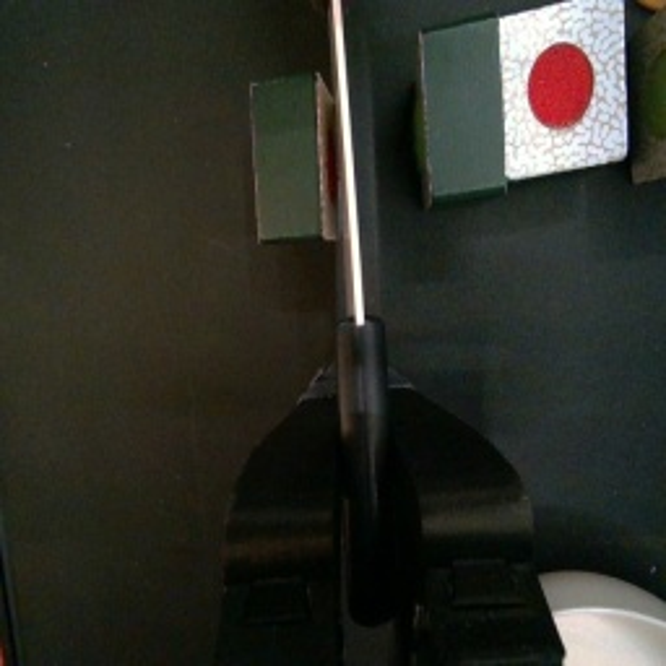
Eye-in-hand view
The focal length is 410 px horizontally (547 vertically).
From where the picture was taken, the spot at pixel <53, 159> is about 15.5 cm away.
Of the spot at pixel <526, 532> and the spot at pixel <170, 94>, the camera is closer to the spot at pixel <526, 532>.
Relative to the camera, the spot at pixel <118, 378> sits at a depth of 16.0 cm.
